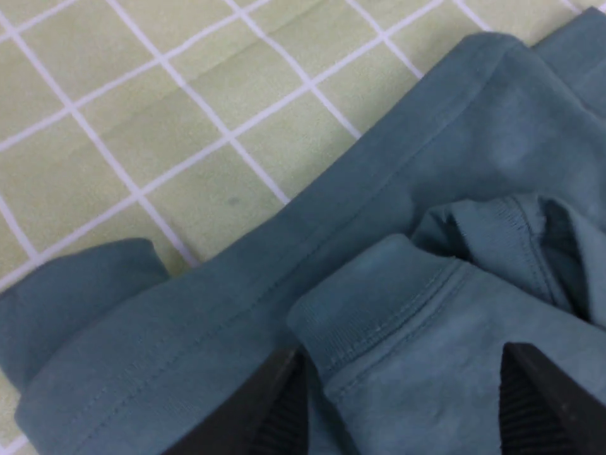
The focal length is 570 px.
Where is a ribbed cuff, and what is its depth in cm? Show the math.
Pixel: (353, 310)
Edges: (303, 345), (432, 254)
Size in the image = √((432 - 303)² + (345 - 254)²) = 158 px
Real size ≈ 5.0 cm
Depth = focal length · real size / size in the image = 570 · 5.0 / 158 = 18.0 cm
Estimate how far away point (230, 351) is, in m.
0.18
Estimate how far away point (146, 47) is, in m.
0.25
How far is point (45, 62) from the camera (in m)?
0.24
